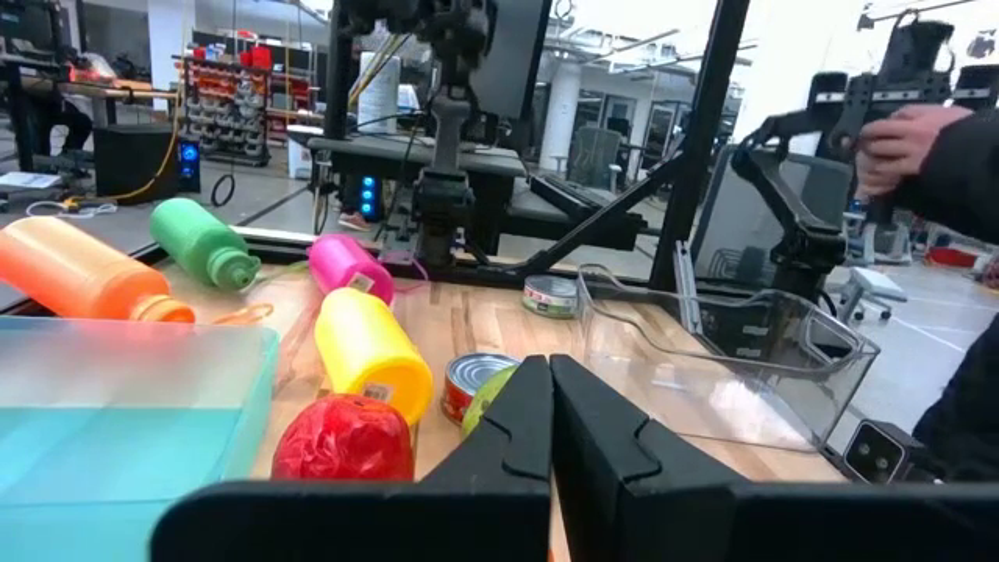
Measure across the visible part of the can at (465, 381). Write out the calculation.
Physical size: about 6.8 cm
Edge pixels: (442, 406), (493, 354)
Size in the image = sqrt((493 - 442)^2 + (406 - 354)^2) = 73 px
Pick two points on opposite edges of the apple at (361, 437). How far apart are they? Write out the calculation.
Physical size: about 7.0 cm
Edge pixels: (283, 436), (410, 438)
Size in the image = sqrt((410 - 283)^2 + (438 - 436)^2) = 127 px
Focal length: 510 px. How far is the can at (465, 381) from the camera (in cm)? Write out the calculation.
Depth = focal length * physical size / size in the image = 510 * 6.8 / 73 = 47.5 cm
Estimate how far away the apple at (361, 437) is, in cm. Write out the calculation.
Depth = focal length * physical size / size in the image = 510 * 7.0 / 127 = 28.1 cm
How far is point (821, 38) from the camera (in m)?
4.11
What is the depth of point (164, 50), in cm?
419.1
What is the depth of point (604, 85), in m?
4.51
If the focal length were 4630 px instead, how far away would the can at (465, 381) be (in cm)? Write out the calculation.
Depth = focal length * physical size / size in the image = 4630 * 6.8 / 73 = 431.3 cm
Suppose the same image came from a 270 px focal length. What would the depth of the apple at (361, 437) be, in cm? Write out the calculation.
Depth = focal length * physical size / size in the image = 270 * 7.0 / 127 = 14.9 cm
